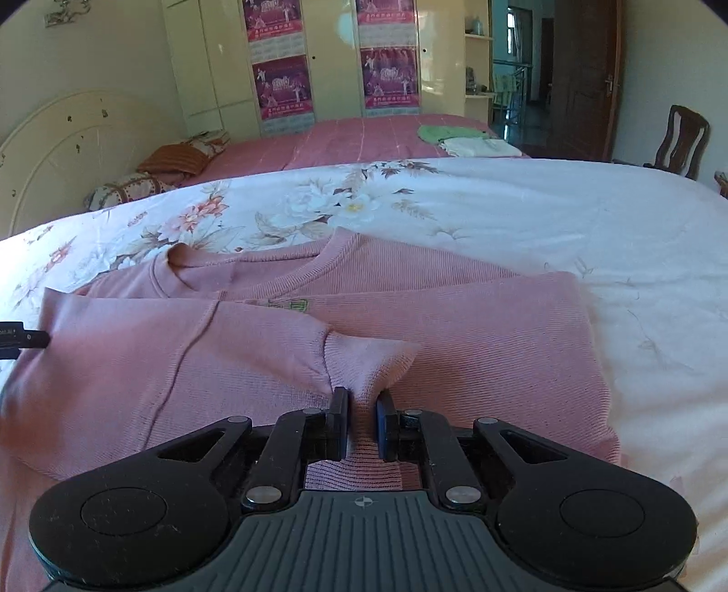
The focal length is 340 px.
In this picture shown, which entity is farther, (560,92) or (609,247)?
(560,92)

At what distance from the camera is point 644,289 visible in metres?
0.217

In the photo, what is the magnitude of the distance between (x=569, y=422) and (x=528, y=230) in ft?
0.666

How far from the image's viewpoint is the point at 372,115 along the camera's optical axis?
2130 millimetres

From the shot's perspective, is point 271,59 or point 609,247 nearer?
point 609,247

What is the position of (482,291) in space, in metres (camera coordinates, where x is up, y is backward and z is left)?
(0.016, -0.219, -0.079)

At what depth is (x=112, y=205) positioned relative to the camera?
1.042 m

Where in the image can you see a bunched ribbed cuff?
[368,359]

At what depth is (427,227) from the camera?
303mm

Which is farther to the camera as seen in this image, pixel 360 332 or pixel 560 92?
pixel 560 92

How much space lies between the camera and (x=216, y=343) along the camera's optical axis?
20.6 cm

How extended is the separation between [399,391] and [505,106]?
4.386 meters

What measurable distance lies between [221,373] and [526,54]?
4985mm

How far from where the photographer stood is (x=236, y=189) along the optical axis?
0.410 m

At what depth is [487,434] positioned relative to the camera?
0.263ft

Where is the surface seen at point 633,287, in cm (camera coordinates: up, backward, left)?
(2.3, -22.1, -22.7)

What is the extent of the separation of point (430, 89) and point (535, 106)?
8.525ft

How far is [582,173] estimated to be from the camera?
379 millimetres
